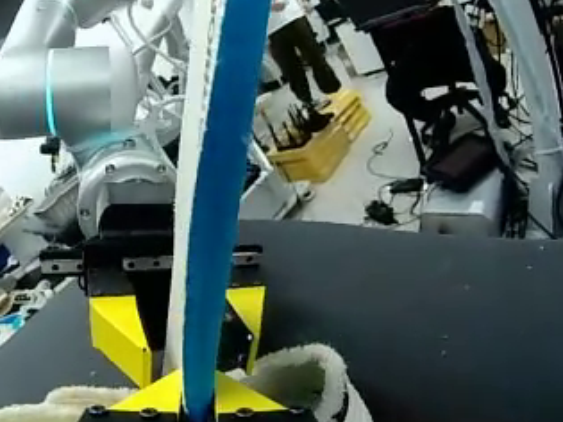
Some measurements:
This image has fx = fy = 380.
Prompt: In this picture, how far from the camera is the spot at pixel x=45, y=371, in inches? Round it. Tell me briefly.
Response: Roughly 14in from the viewpoint.

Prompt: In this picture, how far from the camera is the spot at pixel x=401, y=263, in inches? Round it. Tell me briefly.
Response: Roughly 10in from the viewpoint.

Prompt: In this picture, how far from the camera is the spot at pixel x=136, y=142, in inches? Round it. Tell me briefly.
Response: Roughly 13in from the viewpoint.

